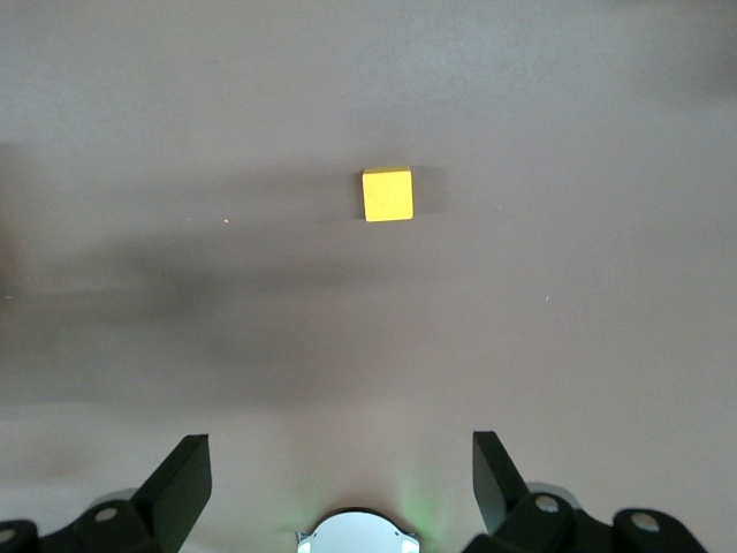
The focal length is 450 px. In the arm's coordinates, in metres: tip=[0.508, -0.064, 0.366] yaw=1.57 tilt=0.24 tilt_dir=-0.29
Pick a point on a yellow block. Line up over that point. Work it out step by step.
Yellow block: at (387, 184)
Going straight down, the gripper lands at: (380, 220)
Error right in the image ~ 0.010 m
Error up in the image ~ 0.046 m
Image right, in the arm's axes = (cos(yaw), sin(yaw)) = (cos(1.57), sin(1.57)) = (0.001, 1.000)
Image up, in the arm's axes = (-sin(yaw), cos(yaw)) = (-1.000, 0.001)
Move = error right * image right + error up * image up = 0.010 * (0.001, 1.000) + 0.046 * (-1.000, 0.001) = (-0.046, 0.010) m
New position = tip + move = (0.508, -0.064) + (-0.046, 0.010) = (0.462, -0.054) m
Distance to move = sqrt((-0.046)**2 + 0.010**2) = 0.047 m
Lined up already (within 0.02 m)? 0.047 >= 0.02, so no
